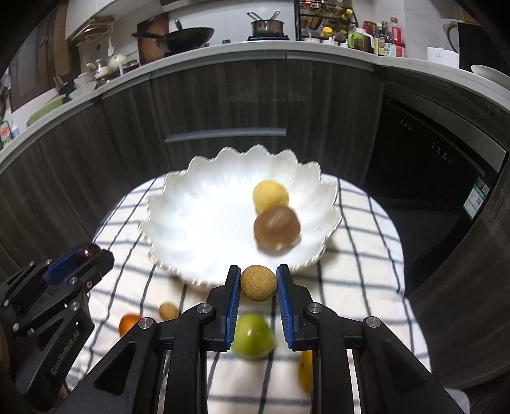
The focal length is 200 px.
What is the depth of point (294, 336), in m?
0.063
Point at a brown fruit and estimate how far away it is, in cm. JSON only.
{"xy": [276, 228], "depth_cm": 24.6}
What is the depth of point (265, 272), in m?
0.114
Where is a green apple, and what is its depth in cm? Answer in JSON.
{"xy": [252, 336], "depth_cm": 16.0}
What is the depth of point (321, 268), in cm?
25.5
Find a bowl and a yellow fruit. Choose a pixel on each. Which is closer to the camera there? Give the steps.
Bowl: at (198, 216), depth ≈ 33.1 cm
Yellow fruit: at (270, 196), depth ≈ 28.4 cm
Compare the depths: 28.4 < 33.1
Closer to the camera: yellow fruit
